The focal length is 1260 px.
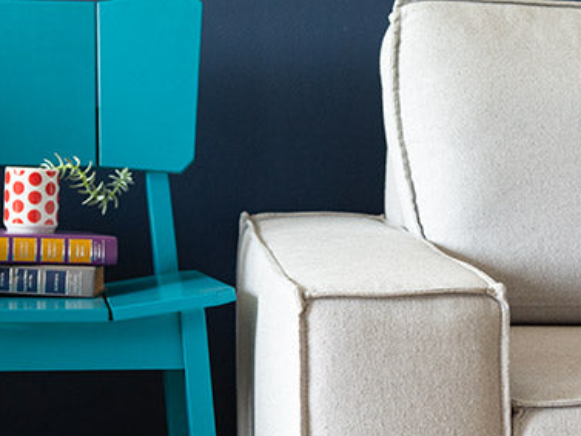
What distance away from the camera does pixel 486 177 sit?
157 centimetres

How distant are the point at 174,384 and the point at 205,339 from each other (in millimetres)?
296

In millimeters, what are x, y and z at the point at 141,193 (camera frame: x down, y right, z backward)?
(-36, -223, -1913)

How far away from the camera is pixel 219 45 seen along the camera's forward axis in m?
1.94

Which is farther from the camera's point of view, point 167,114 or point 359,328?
point 167,114

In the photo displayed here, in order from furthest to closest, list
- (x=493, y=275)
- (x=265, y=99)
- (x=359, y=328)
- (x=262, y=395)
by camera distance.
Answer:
(x=265, y=99) > (x=493, y=275) > (x=262, y=395) > (x=359, y=328)

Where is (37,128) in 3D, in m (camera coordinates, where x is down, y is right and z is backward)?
(-0.12, -0.33, -1.69)

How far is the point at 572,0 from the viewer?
76.5 inches

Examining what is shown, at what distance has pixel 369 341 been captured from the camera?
110cm

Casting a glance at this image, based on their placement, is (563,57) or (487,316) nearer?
(487,316)

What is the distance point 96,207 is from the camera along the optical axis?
1905 mm

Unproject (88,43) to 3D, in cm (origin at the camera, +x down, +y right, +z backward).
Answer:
(-23, -26, -170)

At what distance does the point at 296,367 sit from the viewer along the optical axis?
3.64ft

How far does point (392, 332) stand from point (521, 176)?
525 millimetres

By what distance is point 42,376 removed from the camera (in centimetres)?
191

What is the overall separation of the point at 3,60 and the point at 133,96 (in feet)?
0.56

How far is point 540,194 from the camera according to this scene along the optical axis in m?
1.57

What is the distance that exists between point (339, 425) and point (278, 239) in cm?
44

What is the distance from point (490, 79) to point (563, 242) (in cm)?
23

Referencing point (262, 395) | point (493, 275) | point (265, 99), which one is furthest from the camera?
point (265, 99)

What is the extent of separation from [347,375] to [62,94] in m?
0.75

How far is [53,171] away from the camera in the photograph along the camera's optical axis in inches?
62.4
